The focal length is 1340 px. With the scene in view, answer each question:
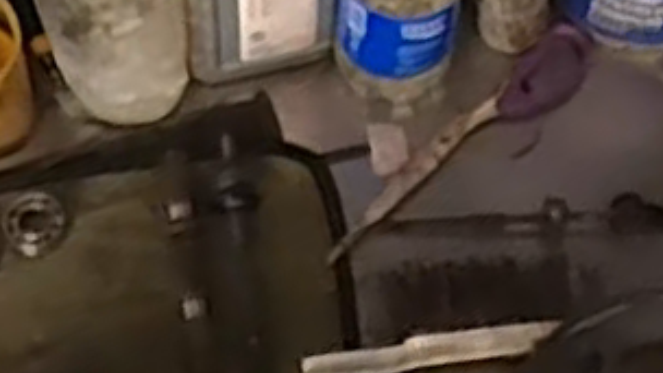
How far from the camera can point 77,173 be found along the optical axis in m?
0.696

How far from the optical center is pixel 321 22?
71.2cm

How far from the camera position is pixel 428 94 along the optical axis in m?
0.738

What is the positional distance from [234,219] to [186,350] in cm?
7.2

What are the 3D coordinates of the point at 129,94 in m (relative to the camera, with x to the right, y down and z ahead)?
(-0.106, -0.048, 0.705)

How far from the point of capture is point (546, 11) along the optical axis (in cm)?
72.5

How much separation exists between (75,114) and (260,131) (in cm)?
9.9

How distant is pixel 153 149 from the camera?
697 millimetres

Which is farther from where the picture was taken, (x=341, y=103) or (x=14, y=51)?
(x=341, y=103)

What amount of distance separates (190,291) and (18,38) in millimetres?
147

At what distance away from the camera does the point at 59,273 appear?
663 millimetres

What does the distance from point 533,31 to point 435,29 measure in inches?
3.03

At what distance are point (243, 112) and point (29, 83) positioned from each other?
0.366 feet

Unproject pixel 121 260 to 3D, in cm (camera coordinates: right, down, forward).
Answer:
(-10.3, 3.6, 66.5)

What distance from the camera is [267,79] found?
0.730 m

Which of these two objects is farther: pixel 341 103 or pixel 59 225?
pixel 341 103

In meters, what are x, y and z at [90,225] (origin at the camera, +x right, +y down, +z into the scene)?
(-0.120, 0.019, 0.675)

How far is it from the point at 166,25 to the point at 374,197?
0.139 meters

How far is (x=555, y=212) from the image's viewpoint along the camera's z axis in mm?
686

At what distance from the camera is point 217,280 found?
65.9 cm

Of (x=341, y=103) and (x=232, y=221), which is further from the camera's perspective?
(x=341, y=103)
